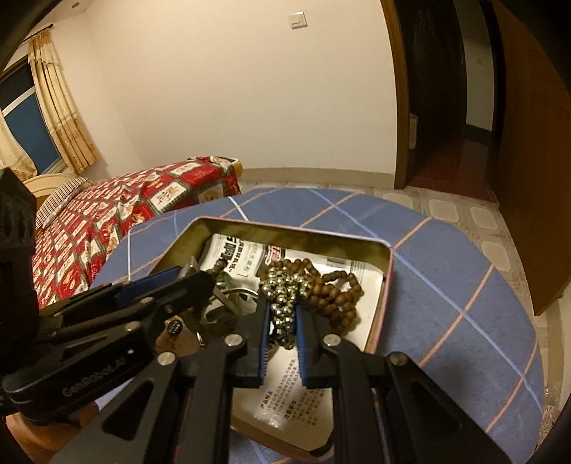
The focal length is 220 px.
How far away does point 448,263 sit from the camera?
15.2 cm

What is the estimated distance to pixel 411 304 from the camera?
5.71 inches

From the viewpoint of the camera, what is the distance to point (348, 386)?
0.179 ft

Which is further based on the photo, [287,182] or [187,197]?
[287,182]

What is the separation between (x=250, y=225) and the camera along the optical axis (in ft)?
0.647

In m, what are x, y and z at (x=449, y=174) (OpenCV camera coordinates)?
(1.254, -0.508, 1.180)

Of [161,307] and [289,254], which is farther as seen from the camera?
[289,254]

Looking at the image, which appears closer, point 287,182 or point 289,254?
point 289,254

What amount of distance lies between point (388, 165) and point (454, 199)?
490mm

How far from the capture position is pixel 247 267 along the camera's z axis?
215mm

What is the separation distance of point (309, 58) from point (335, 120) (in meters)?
0.385

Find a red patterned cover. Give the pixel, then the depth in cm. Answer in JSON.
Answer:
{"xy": [117, 221], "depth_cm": 36.3}

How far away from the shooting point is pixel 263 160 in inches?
55.82

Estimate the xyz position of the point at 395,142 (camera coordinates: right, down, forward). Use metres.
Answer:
(0.643, -0.557, 0.987)

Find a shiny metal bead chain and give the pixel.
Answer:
(284, 285)

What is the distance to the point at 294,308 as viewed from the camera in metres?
0.101

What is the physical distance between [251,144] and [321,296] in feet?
4.604

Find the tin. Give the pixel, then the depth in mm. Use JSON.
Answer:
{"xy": [286, 231], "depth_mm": 184}

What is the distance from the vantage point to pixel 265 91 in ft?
3.388

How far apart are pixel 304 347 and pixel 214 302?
0.325ft
